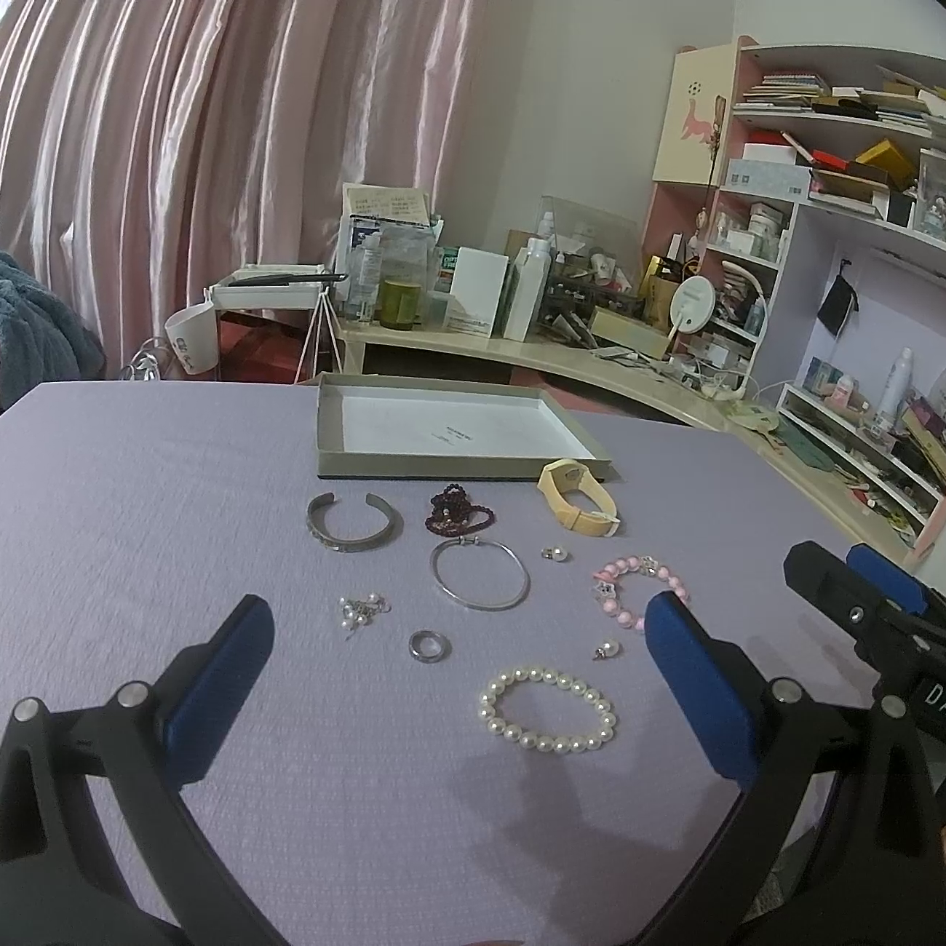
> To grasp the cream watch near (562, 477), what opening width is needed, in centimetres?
About 8.4 centimetres, judging by the image.
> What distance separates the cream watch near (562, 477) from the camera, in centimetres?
The camera is 41.4 centimetres from the cream watch near (562, 477).
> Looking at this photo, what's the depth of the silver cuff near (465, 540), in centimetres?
Its depth is about 34.3 centimetres.
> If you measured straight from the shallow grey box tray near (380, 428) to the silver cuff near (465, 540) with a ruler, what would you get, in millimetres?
About 188 millimetres, straight-line.
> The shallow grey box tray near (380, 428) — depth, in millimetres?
Roughly 474 millimetres from the viewpoint.
